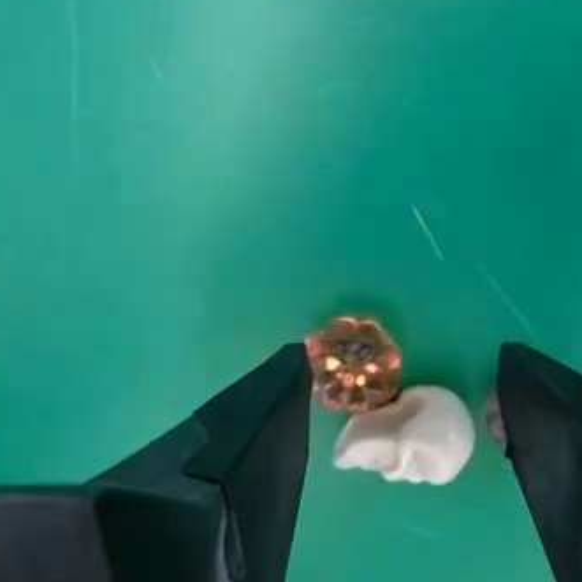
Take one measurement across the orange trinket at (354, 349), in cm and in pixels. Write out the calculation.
Actual size ≈ 2.2 cm
Edges: (348, 317), (365, 410)
Size in the image = √((365 − 348)² + (410 − 317)²) = 95 px
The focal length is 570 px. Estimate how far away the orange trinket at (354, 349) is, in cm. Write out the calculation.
Distance from the camera = focal length × actual size ÷ size in the image = 570 × 2.2 ÷ 95 = 13.2 cm
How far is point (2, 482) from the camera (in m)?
0.148
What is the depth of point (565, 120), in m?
0.124
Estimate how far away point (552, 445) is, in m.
0.082
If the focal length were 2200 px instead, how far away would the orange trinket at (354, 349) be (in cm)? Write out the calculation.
Distance from the camera = focal length × actual size ÷ size in the image = 2200 × 2.2 ÷ 95 = 50.9 cm
